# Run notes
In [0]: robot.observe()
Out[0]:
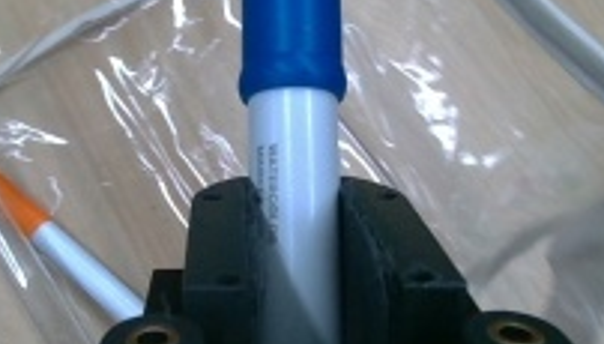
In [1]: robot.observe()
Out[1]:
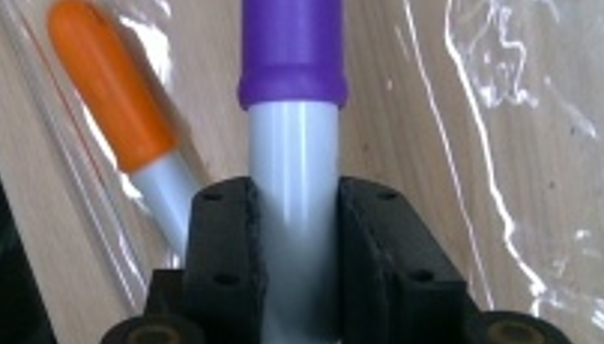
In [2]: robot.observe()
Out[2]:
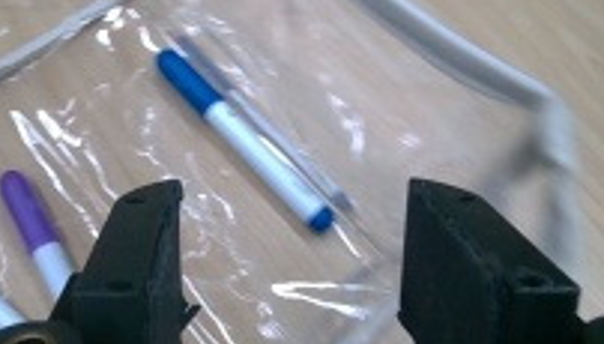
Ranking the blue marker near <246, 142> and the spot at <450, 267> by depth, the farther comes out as the blue marker near <246, 142>.
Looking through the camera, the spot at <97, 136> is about 35cm away.
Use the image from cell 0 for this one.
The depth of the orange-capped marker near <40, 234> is 30cm.
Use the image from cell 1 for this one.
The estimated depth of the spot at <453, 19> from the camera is 17cm.
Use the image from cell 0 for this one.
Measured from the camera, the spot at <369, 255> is 9cm away.
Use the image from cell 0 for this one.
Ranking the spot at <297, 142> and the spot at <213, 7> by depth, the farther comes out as the spot at <213, 7>.
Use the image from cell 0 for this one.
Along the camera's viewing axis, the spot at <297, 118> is 11cm out.
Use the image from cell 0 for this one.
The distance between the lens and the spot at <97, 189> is 33cm.
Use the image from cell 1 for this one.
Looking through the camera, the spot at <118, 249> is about 18cm away.
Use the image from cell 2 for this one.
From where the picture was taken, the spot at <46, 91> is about 35cm away.
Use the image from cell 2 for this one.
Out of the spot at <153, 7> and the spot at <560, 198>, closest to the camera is the spot at <560, 198>.
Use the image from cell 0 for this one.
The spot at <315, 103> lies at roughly 12cm from the camera.
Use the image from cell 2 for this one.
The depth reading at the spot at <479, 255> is 8cm.
